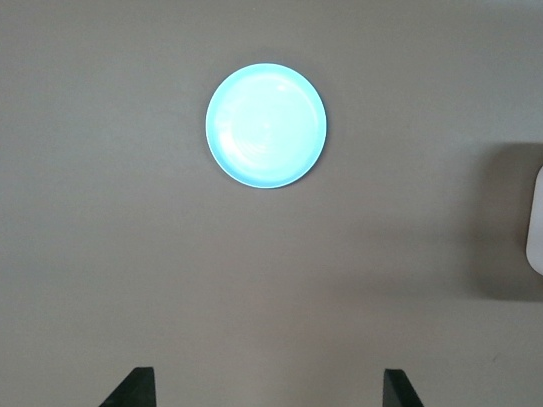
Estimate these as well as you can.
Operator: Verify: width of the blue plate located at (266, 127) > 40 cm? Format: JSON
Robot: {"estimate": false}
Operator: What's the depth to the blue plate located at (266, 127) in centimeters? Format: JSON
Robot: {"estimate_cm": 60.3}
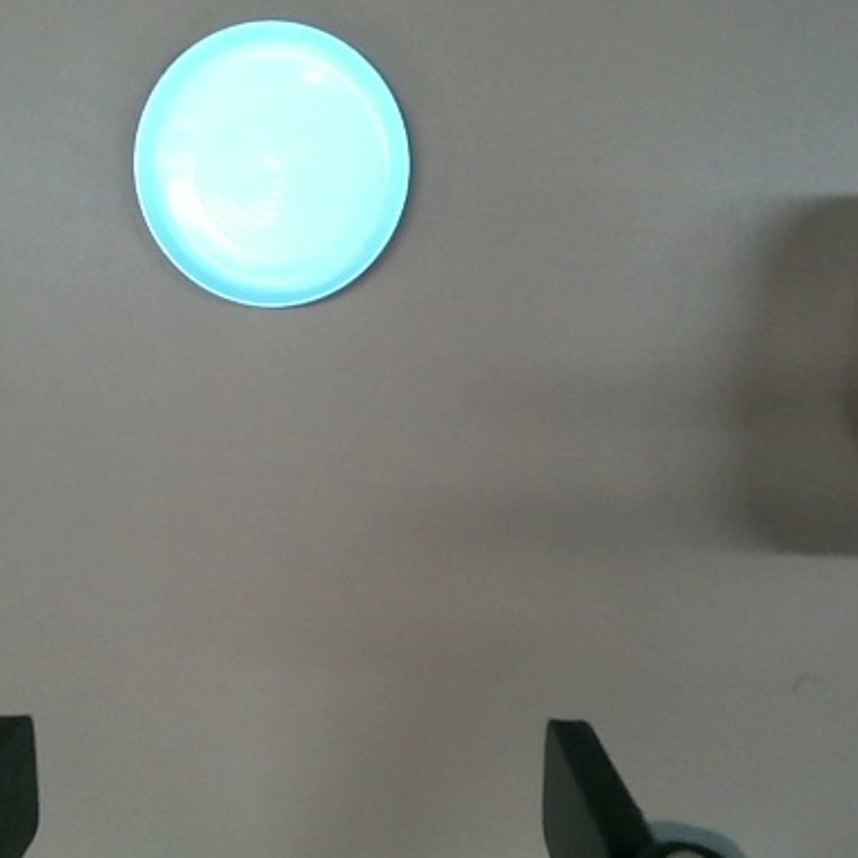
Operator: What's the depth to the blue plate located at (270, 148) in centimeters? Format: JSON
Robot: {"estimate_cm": 58.6}
